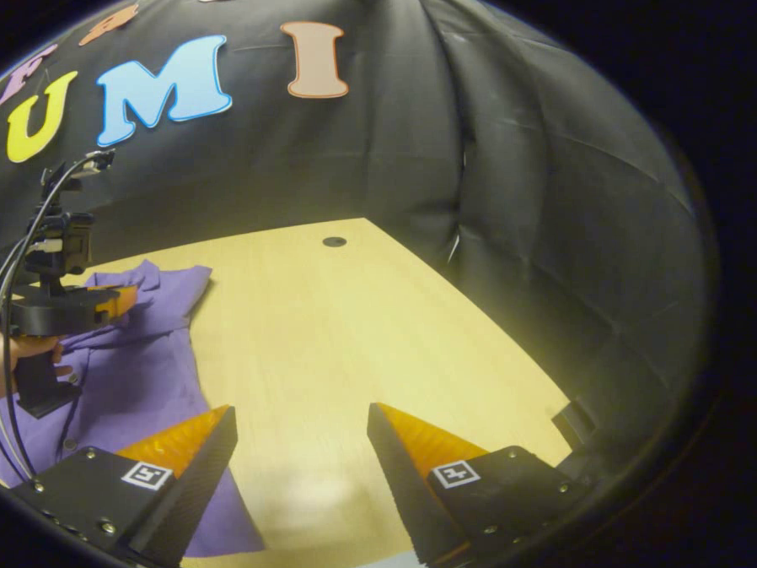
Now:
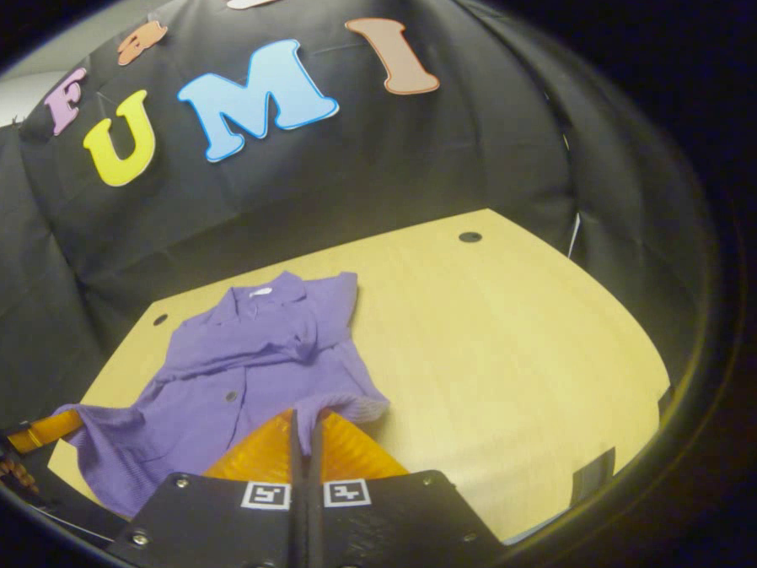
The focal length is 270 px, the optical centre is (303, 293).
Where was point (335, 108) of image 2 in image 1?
[228, 105]
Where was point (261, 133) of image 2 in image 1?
[152, 123]
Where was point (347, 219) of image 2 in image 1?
[215, 215]
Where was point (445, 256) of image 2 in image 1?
[304, 259]
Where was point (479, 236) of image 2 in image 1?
[343, 242]
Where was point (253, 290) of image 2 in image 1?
[114, 277]
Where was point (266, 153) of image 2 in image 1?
[152, 142]
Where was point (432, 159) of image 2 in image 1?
[313, 164]
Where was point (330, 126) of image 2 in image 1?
[220, 122]
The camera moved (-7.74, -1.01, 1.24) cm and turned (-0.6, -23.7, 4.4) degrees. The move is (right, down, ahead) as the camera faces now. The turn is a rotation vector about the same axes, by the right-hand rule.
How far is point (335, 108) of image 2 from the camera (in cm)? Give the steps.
Match in image 1: (228, 105)
Lens distortion: too large to triangulate
Estimated depth ≈ 46.3 cm
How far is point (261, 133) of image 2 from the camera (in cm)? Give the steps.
Match in image 1: (152, 123)
Lens distortion: too large to triangulate
Estimated depth ≈ 52.4 cm
